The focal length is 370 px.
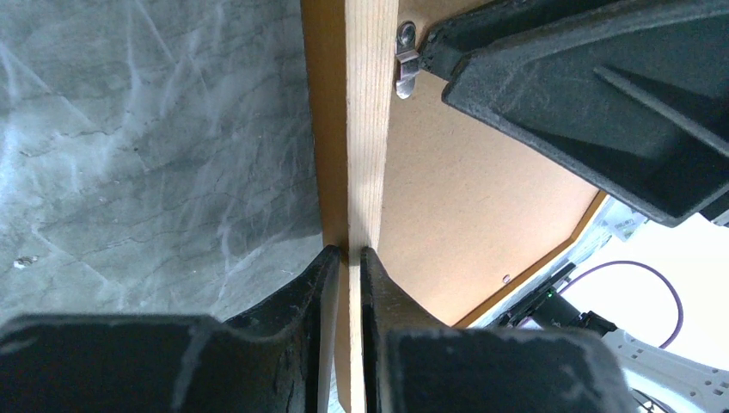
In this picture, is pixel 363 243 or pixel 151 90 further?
pixel 363 243

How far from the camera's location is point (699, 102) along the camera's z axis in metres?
0.096

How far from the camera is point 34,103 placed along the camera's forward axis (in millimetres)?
73

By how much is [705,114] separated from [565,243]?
37.4 centimetres

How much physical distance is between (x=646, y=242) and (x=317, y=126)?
864 millimetres

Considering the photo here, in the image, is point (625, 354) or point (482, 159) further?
point (625, 354)

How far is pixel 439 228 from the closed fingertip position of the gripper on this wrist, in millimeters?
79

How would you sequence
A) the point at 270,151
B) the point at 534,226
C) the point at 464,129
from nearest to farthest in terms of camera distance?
the point at 270,151 < the point at 464,129 < the point at 534,226

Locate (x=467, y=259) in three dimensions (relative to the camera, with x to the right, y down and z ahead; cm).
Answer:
(7.6, 3.7, 27.2)

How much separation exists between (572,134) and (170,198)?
112 millimetres

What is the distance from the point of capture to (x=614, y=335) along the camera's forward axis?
1.757 ft

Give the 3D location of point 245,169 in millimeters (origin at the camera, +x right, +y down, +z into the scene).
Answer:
(-36, -12, 114)

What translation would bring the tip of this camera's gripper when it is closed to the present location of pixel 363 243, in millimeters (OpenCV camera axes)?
(6, -4, -7)

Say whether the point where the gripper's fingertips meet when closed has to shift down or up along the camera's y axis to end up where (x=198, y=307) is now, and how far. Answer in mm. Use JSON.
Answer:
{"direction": "down", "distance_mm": 20}

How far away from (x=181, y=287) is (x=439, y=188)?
120 mm

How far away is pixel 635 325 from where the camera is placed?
2.664 ft

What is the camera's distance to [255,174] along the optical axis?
4.61 inches

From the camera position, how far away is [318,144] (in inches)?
4.79

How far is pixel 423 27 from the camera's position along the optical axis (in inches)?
4.29

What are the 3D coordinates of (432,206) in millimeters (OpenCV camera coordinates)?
(36, -1, 190)

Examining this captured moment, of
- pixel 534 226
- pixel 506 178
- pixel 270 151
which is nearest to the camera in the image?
pixel 270 151

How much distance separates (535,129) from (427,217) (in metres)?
0.101

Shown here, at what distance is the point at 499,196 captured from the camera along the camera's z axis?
0.764 feet

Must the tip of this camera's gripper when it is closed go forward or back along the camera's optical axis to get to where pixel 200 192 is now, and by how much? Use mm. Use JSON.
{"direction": "back", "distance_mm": 40}

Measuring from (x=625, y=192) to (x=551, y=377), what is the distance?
9.3 cm

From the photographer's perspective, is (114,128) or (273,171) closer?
(114,128)

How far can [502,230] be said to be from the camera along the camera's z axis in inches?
10.96
